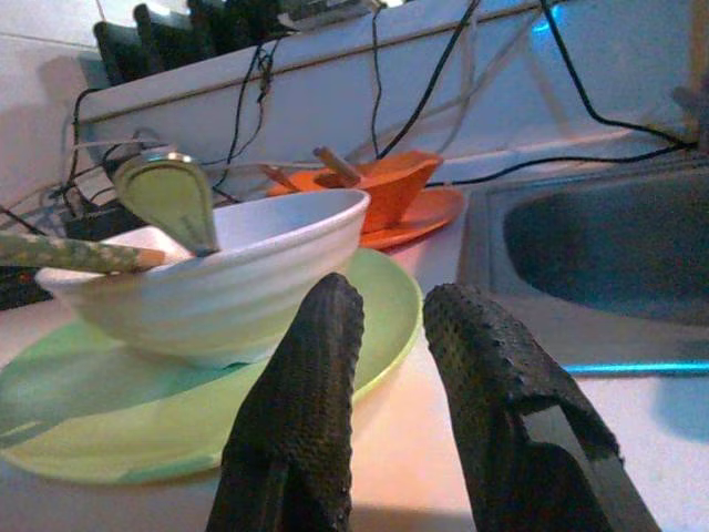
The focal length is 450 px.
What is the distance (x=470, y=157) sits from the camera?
1.960ft

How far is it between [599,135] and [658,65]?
9.1 cm

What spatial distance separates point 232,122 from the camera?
672 mm

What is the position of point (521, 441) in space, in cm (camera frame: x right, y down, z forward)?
(2.1, 2.3, 5.8)

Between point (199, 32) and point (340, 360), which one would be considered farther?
point (199, 32)

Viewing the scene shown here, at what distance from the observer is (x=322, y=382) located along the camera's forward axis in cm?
6.9

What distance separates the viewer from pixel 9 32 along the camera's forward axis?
0.674 m

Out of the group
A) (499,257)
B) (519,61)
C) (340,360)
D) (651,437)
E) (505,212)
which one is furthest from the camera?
(519,61)

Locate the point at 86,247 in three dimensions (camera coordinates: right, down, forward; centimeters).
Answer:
(-8.3, -0.6, 13.5)

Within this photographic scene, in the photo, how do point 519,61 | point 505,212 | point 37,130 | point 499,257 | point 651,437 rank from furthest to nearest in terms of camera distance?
point 37,130 > point 519,61 > point 505,212 > point 499,257 > point 651,437

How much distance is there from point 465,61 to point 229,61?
32.7 centimetres

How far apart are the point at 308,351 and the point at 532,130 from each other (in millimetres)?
580

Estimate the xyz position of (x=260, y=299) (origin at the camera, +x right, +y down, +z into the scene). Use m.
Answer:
(-0.039, 0.013, 0.182)

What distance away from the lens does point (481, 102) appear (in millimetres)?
567

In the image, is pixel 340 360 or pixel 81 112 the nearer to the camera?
pixel 340 360

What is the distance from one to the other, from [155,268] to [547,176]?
503mm

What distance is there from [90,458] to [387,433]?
112mm

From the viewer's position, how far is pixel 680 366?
0.541ft

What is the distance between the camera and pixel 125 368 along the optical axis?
241 millimetres

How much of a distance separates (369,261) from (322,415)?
24.7 centimetres

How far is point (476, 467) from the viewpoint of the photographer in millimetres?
70

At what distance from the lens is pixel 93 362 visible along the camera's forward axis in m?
0.253

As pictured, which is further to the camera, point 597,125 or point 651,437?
point 597,125
